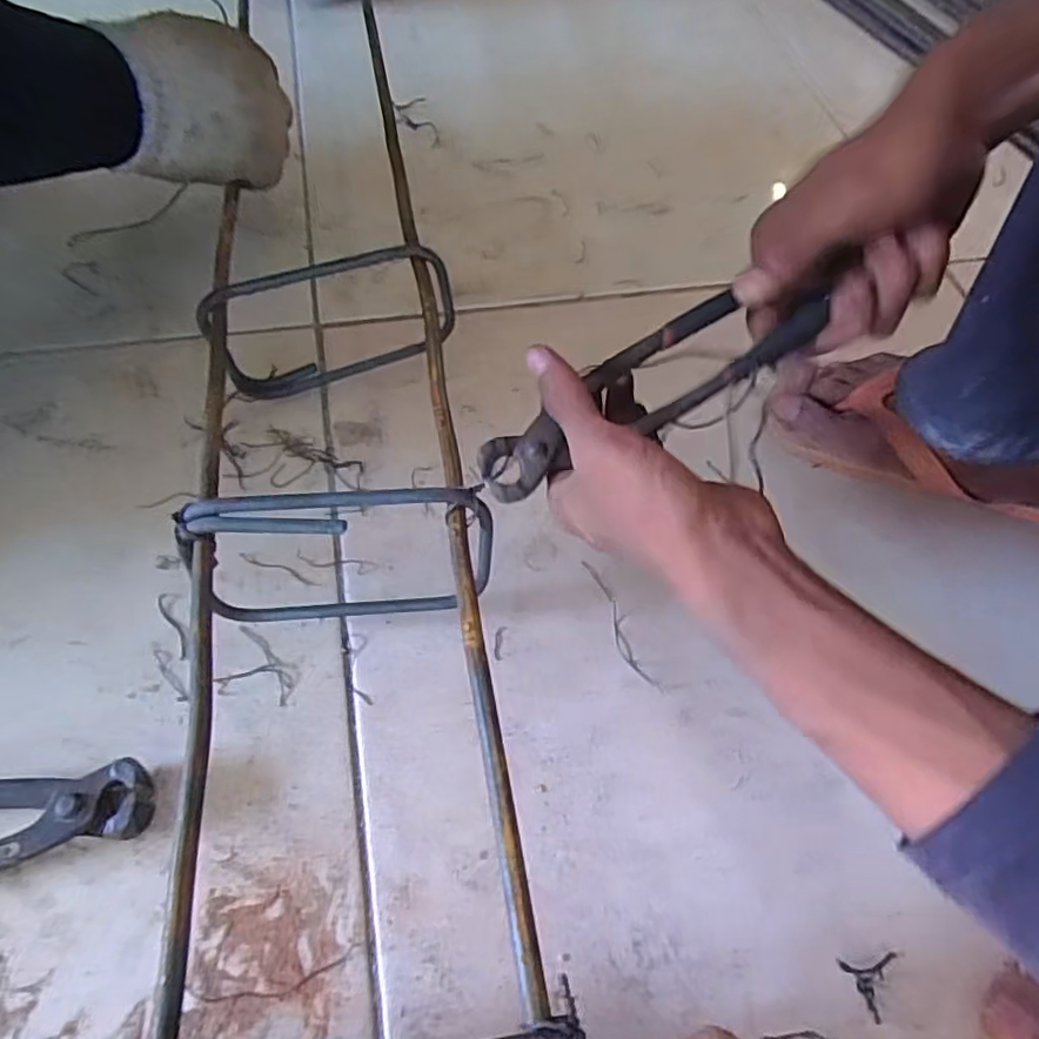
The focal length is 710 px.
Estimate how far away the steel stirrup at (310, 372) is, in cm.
42.4
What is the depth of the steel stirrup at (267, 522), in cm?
34.5
